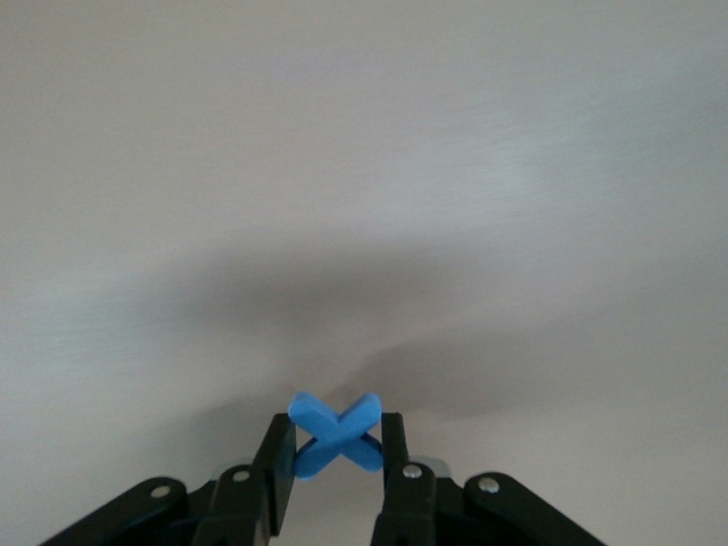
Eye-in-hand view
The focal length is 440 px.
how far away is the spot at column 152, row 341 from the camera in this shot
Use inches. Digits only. 7.3
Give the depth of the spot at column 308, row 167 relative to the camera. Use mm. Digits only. 176
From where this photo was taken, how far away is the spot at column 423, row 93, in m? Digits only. 0.171
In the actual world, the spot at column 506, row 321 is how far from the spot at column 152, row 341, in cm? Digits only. 14.7
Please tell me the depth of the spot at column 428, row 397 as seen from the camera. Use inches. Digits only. 7.1
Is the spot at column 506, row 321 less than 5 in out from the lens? no
